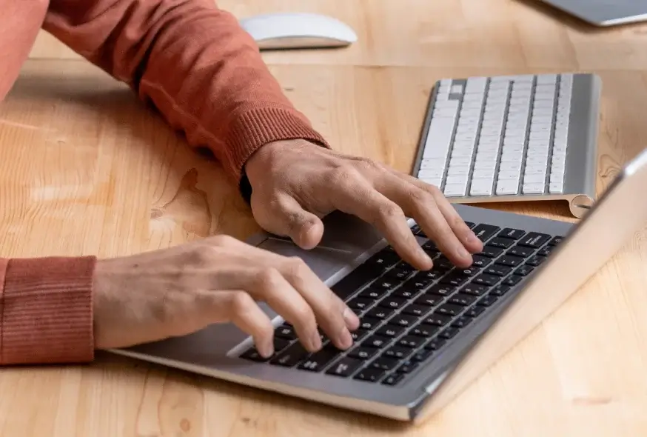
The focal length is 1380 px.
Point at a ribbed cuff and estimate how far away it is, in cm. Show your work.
Location: (262, 135)
Opposite edges: (223, 163), (300, 116)
Size in the image = √((300 - 223)² + (163 - 116)²) = 90 px
Actual size ≈ 6.7 cm
Depth = focal length · actual size / size in the image = 1380 · 6.7 / 90 = 102.7 cm
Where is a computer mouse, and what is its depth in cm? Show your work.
Location: (297, 30)
Opposite edges: (241, 26), (355, 35)
Size in the image = √((355 - 241)² + (35 - 26)²) = 114 px
Actual size ≈ 10.3 cm
Depth = focal length · actual size / size in the image = 1380 · 10.3 / 114 = 124.7 cm
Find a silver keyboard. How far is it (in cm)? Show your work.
Location: (512, 138)
Opposite edges: (419, 144), (597, 135)
Size in the image = √((597 - 419)² + (144 - 135)²) = 178 px
Actual size ≈ 13.7 cm
Depth = focal length · actual size / size in the image = 1380 · 13.7 / 178 = 106.2 cm
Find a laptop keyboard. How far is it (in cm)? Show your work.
Location: (414, 307)
Opposite edges: (240, 356), (560, 236)
Size in the image = √((560 - 240)² + (356 - 236)²) = 342 px
Actual size ≈ 21.4 cm
Depth = focal length · actual size / size in the image = 1380 · 21.4 / 342 = 86.4 cm
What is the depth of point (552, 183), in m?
0.994
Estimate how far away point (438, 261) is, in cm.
91.6
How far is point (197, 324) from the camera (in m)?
0.837
